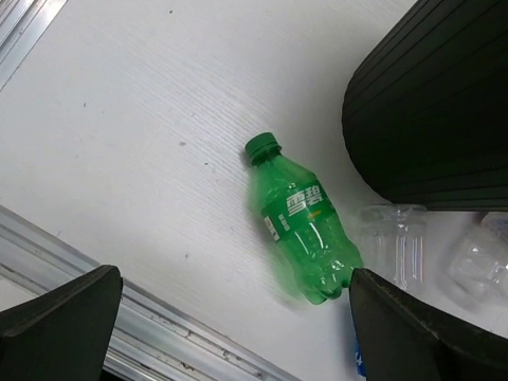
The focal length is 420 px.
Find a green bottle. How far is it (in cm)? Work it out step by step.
Location: (301, 231)
Edges: (257, 134), (338, 296)
Apparent size = sqrt((338 - 257)^2 + (296 - 134)^2) = 181 px
Actual size ≈ 16.0 cm
Distance = focal length * actual size / apparent size = 420 * 16.0 / 181 = 37.1 cm
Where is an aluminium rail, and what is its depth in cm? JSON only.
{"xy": [129, 310], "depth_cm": 38.0}
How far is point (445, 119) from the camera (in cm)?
26.6
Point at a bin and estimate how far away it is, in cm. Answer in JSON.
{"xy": [489, 87], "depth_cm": 22.1}
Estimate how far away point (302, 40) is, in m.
0.41
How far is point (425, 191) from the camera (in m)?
0.35
